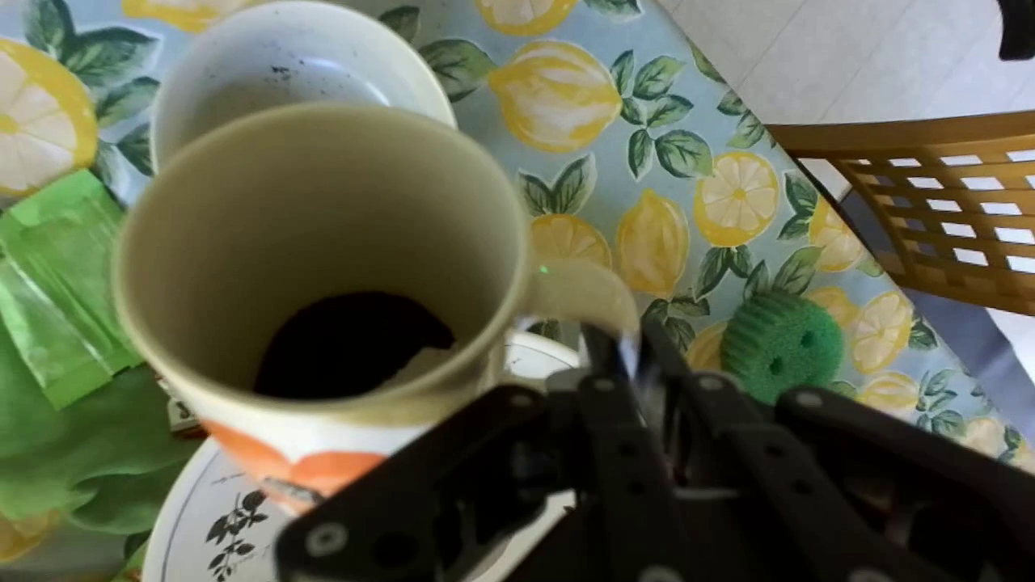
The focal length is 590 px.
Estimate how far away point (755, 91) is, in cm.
134.1
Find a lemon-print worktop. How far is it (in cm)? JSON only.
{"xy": [557, 97], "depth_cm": 39.0}
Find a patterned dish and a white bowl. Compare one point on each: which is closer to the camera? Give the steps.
Patterned dish: pixel (193, 517), depth: about 32.7 cm
White bowl: pixel (226, 64), depth: about 27.6 cm
Depths: 27.6 < 32.7
Closer to the camera: white bowl
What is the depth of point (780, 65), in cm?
134.2
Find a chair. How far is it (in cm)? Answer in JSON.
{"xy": [953, 193], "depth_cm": 72.7}
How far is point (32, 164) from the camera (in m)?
0.309
